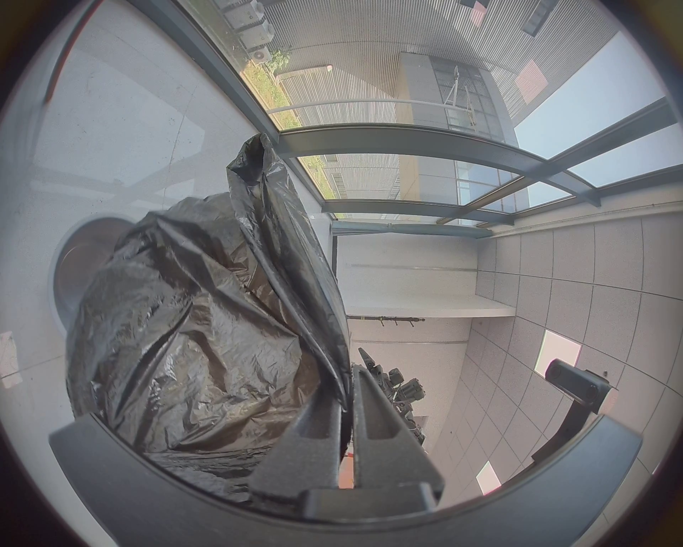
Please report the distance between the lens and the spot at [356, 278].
It's 3.45 metres away.
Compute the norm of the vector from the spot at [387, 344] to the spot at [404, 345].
Just about 0.35 metres.
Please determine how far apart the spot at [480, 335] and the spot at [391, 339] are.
Best guess: 1.78 metres.
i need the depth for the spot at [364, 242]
It's roughly 3.41 metres from the lens.
